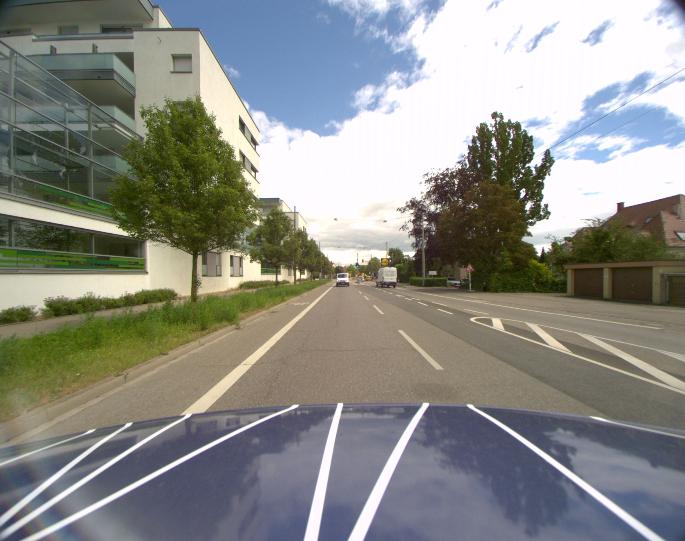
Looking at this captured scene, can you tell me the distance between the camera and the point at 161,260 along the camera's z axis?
16857 millimetres

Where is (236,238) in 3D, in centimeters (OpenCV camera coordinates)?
(-426, -127, 1014)

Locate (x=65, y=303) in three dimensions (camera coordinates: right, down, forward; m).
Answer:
(-10.87, 1.30, 9.80)

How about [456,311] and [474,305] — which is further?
[474,305]

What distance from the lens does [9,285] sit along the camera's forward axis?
9163 mm

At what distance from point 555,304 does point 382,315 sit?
13.6 metres

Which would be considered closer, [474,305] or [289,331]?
[289,331]

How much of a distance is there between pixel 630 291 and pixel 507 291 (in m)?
7.90

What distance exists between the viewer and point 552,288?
2345cm

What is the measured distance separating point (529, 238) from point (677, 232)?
837 inches

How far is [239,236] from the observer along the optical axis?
9114mm

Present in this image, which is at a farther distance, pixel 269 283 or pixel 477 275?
pixel 269 283

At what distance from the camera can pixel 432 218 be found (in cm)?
4459

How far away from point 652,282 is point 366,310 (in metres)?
17.2

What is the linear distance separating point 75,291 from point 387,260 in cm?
7364

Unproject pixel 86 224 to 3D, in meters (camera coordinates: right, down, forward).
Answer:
(-12.20, -2.17, 12.02)

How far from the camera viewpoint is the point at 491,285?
2362cm

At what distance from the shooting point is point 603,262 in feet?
78.1

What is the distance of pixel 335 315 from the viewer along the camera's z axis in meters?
10.7

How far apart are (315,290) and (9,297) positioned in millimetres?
21740

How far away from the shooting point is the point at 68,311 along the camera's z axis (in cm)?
969

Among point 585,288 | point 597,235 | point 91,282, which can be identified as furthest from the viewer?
point 597,235

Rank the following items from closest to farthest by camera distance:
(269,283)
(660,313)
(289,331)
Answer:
1. (289,331)
2. (660,313)
3. (269,283)
